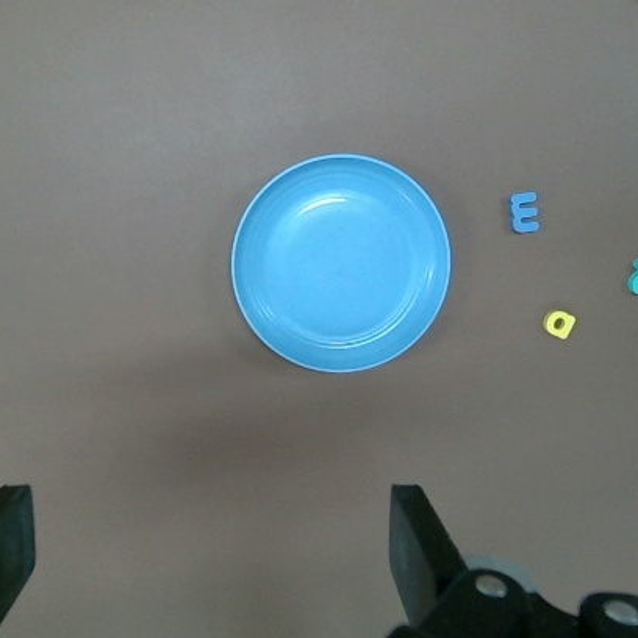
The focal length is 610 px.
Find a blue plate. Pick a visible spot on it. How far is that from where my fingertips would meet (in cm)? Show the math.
Where the fingertips would meet: pixel (213, 498), depth ≈ 16.4 cm
Blue plate: pixel (343, 258), depth ≈ 56.2 cm
Forward = object depth − fingertip depth = 56.2 − 16.4 = 39.8 cm
Right of the fingertips ≈ 9.5 cm
Down from the fingertips ≈ -7.2 cm
Distance = √(forward² + right² + down²) = √(39.8² + 9.5² + (-7.2)²) = 41.5 cm
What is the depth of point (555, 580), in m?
0.605
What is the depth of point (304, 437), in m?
0.586
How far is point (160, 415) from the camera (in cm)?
58.2
